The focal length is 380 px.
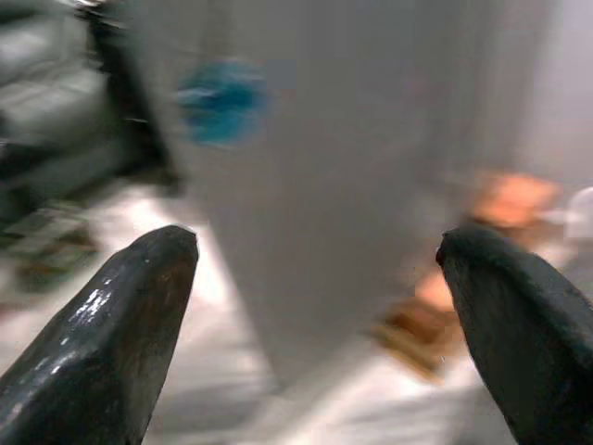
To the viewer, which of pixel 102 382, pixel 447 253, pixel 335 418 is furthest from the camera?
pixel 335 418

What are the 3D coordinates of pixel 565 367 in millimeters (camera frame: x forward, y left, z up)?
(59, -43, -24)

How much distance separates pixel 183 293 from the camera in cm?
9.0

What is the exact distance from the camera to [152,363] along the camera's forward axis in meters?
0.07

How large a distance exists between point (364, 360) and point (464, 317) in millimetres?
860

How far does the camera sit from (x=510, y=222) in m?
0.85

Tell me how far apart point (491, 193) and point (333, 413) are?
63.9 centimetres

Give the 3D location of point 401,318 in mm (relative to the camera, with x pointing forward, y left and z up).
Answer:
(834, -241, -224)

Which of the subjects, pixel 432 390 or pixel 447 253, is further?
pixel 432 390

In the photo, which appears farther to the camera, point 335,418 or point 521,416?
point 335,418

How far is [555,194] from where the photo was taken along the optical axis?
890 mm

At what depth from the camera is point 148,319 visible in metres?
0.07

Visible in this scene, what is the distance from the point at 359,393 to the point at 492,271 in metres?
0.85

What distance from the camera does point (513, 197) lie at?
0.89m

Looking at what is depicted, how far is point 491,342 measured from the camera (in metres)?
0.08

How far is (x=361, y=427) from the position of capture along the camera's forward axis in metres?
0.79

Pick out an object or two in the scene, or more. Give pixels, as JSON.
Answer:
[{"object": "blue sticker", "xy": [223, 97]}]

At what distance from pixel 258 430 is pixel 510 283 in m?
0.87
